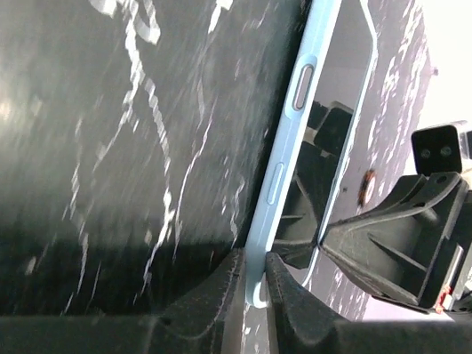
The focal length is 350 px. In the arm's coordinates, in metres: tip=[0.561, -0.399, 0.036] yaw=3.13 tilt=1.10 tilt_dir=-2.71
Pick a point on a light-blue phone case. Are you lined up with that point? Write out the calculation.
Light-blue phone case: at (284, 170)
Spot straight below the gripper: (253, 258)
Error right in the image ≈ 0.018 m
Error up in the image ≈ 0.036 m
Image right, in the arm's axes = (cos(yaw), sin(yaw)) = (cos(3.13), sin(3.13)) = (-1.000, 0.012)
Image up, in the arm's axes = (-sin(yaw), cos(yaw)) = (-0.012, -1.000)
Move = error right · image right + error up · image up = 0.018 · (-1.000, 0.012) + 0.036 · (-0.012, -1.000) = (-0.018, -0.036) m
Goal = tip + move = (0.561, -0.399) + (-0.018, -0.036) = (0.543, -0.435) m
Distance to move = √((-0.018)² + (-0.036)²) = 0.040 m
Lined up (within 0.02 m)? 0.040 ≥ 0.02, so no
